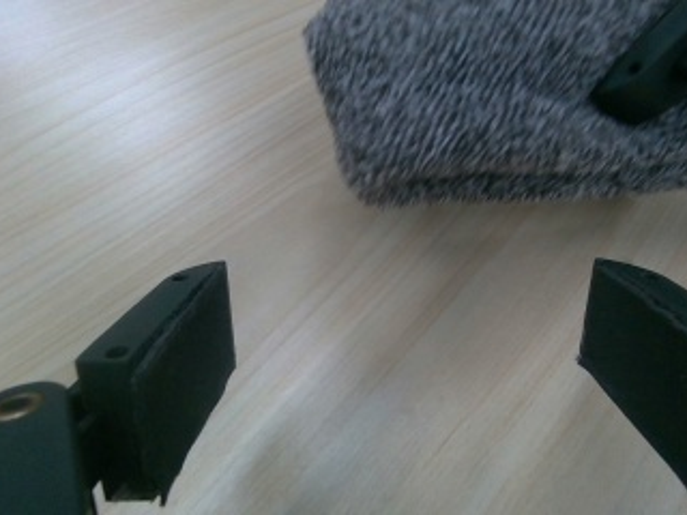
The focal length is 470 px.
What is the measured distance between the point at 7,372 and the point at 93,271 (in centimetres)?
3.9

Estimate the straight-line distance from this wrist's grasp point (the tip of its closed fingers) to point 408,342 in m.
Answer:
0.04

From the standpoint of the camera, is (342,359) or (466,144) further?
(342,359)

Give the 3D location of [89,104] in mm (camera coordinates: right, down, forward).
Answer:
(-116, -70, 216)

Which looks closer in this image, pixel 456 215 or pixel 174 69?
pixel 456 215

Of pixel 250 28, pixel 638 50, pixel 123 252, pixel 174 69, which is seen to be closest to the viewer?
pixel 638 50

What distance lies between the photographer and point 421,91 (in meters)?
0.12

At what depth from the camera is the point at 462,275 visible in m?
0.16

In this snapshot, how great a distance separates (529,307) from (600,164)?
53mm

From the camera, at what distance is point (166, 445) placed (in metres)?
0.07

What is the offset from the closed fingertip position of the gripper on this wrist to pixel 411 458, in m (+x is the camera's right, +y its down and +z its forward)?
(0.004, 0.048, 0.016)

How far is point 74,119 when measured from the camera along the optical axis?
21.0 centimetres

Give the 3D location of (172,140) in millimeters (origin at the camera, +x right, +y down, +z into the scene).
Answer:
(-73, -50, 203)

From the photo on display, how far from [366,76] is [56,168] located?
0.454 ft

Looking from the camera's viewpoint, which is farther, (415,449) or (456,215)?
(456,215)

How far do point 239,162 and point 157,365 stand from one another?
140 millimetres

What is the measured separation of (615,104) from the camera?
0.12 m

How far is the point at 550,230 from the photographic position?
176 millimetres

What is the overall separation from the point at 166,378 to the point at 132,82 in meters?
0.20

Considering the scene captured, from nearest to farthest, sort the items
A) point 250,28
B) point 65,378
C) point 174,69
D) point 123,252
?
1. point 65,378
2. point 123,252
3. point 174,69
4. point 250,28

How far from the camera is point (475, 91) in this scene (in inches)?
4.91

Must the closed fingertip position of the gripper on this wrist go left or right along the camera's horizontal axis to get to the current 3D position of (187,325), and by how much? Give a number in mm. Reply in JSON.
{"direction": "left", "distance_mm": 40}

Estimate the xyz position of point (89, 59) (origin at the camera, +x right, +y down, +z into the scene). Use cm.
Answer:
(-12.7, -10.0, 23.8)

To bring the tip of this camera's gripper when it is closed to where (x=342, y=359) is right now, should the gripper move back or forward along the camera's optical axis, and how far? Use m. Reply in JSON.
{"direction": "forward", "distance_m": 0.033}

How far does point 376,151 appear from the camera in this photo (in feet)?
0.41

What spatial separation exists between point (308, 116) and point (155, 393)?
168mm

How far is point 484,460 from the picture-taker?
0.13 metres
